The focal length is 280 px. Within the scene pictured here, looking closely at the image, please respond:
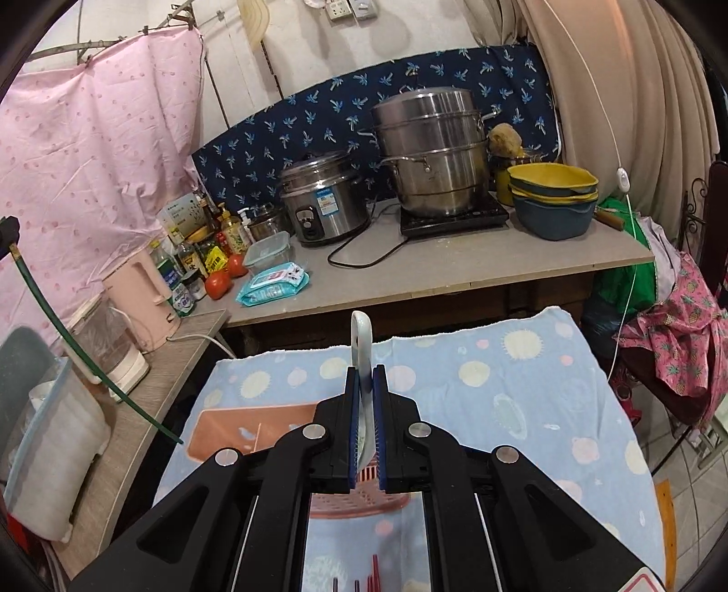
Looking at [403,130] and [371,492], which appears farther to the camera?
[403,130]

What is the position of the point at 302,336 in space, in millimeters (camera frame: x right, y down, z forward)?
(-172, 82, 754)

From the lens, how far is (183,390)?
492 millimetres

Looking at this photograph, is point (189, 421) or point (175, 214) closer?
point (189, 421)

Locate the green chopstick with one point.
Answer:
(44, 304)

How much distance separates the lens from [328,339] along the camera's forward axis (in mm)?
747

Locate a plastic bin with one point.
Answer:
(55, 456)

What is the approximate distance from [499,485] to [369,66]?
1192 mm

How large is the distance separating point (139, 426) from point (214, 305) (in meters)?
0.444

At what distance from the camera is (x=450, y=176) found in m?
0.593

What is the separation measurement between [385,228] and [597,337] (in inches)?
30.16

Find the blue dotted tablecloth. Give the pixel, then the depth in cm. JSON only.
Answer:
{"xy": [523, 410], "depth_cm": 29.8}

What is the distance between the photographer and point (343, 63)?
0.778 m

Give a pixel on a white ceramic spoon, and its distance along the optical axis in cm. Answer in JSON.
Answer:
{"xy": [362, 337], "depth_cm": 11.3}

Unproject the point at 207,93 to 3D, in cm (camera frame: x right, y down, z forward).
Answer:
(-71.5, -95.7, 84.4)

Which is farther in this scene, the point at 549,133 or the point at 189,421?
the point at 549,133

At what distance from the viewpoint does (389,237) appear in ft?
2.522

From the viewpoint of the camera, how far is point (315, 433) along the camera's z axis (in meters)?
0.075

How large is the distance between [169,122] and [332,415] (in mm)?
1280

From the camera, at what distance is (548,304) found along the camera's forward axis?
2.091ft

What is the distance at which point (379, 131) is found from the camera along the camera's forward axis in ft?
1.991
